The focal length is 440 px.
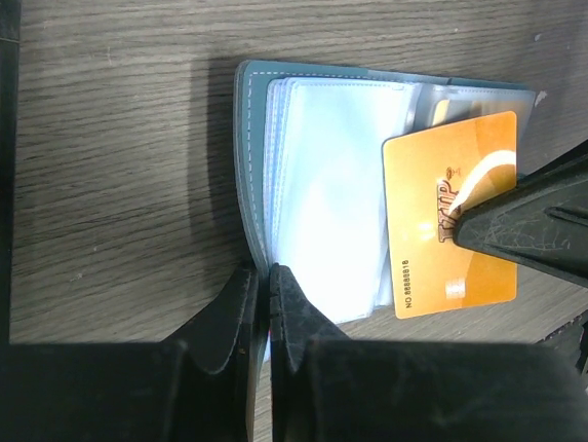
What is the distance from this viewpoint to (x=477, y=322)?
0.913ft

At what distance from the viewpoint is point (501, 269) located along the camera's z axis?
0.195 meters

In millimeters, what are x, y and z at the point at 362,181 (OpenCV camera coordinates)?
(24, -14, 162)

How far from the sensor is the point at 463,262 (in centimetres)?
19.1

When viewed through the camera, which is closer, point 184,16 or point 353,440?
point 353,440

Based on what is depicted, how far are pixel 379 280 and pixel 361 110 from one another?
72 millimetres

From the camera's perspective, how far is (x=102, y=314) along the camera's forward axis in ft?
0.437

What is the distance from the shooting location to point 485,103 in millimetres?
188

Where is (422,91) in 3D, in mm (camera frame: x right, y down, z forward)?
(47, -47, 165)

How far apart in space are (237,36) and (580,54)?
197mm

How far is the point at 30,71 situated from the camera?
10.0cm

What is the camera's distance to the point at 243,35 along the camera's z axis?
0.127 meters

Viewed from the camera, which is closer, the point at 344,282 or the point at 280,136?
the point at 280,136

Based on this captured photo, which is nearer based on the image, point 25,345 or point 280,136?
point 25,345

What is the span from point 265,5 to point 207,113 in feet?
0.116

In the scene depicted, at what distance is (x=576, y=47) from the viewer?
228mm

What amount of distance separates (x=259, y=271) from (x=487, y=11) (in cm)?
14.1

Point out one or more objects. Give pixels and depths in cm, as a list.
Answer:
- tan-gold credit card (440,227): 18.4 cm
- open card holder (327,206): 15.7 cm
